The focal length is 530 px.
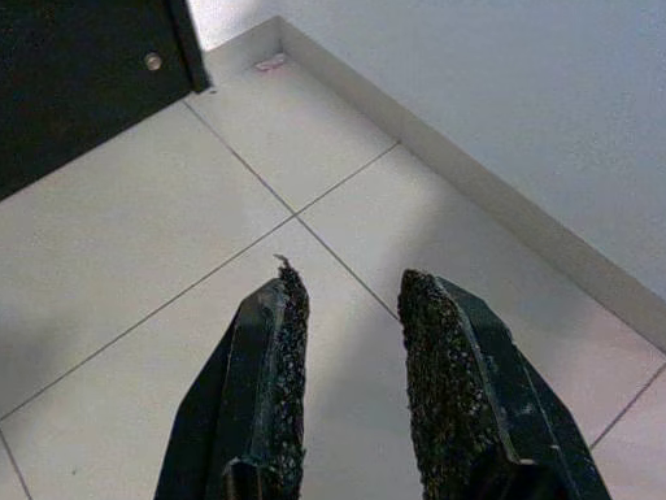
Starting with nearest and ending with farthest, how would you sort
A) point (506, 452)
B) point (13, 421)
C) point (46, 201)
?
point (506, 452), point (13, 421), point (46, 201)

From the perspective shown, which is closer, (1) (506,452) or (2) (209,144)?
(1) (506,452)

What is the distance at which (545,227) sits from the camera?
0.873m

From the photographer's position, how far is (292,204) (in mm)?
973

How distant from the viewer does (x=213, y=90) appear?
3.705 ft

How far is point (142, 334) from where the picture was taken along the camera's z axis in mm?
853

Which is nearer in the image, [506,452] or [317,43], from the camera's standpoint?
[506,452]

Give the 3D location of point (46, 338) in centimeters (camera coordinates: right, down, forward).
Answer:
(-48.0, 14.7, 85.4)

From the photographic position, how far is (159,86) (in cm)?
104.4

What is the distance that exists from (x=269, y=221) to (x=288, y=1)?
46.6 centimetres

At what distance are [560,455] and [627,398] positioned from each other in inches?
33.60

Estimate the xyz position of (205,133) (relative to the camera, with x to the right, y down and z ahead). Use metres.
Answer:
(-0.264, -0.247, 1.068)

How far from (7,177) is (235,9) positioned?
56.1 centimetres

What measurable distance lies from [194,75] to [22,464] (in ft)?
2.546

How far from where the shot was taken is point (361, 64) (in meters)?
0.985

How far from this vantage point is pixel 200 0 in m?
0.979

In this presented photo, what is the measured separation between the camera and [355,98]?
42.08 inches

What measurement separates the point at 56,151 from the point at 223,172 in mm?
334

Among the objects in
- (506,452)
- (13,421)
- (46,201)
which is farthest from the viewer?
(46,201)

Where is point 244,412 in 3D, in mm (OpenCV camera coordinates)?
(-12, 22, 72)

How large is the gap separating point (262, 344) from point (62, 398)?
34.04 inches

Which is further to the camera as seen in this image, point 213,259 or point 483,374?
point 213,259

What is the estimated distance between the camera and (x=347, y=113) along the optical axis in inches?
42.72
